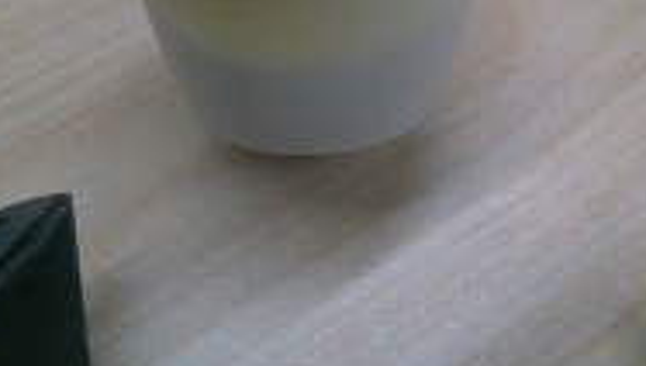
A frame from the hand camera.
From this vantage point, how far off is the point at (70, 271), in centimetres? 8.6 centimetres
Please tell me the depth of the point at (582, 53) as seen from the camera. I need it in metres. 0.134 metres
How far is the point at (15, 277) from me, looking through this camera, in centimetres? 7.3 centimetres
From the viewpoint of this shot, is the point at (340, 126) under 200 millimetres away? yes
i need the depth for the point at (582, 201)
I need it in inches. 4.7 inches
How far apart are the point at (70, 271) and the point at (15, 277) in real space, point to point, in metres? 0.013 metres
